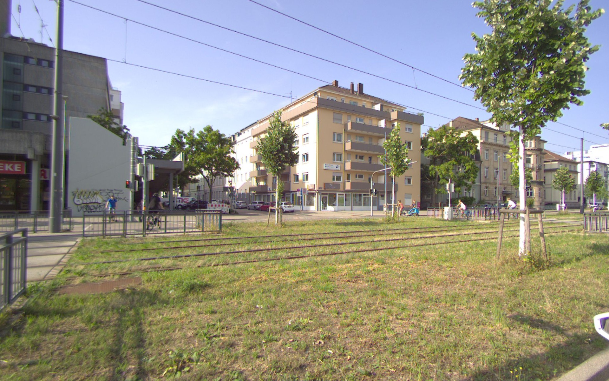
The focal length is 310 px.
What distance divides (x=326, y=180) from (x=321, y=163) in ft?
8.03

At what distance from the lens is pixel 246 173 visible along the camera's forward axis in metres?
66.5

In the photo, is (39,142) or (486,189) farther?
(486,189)

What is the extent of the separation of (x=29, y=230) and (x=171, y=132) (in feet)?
78.2

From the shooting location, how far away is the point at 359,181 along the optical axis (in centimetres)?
4546

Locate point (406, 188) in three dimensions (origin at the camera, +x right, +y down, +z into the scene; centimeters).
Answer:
(1619, -61, 5087)

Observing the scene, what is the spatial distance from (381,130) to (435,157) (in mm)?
16518

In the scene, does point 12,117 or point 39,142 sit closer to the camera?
point 39,142

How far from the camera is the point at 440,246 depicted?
9778 mm

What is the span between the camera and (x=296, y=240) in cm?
1091

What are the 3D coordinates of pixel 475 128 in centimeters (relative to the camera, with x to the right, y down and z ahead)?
(3504, -1282, 6465)

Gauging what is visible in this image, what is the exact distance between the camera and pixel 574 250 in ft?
27.9

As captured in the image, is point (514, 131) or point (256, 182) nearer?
point (514, 131)

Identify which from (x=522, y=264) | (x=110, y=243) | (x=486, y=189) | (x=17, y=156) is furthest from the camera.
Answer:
(x=486, y=189)

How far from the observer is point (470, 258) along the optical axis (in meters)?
7.54

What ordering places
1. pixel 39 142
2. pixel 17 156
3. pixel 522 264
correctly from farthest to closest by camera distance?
pixel 17 156 → pixel 39 142 → pixel 522 264

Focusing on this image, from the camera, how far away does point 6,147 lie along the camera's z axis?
80.0ft

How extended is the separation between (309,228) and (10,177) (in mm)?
36835

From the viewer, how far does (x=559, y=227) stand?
17.5m

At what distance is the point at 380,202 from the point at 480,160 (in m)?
29.4

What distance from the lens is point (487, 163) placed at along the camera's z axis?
66177 mm

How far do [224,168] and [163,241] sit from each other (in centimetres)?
2908

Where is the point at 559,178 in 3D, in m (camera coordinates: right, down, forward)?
(31.42, -1.72, 38.88)
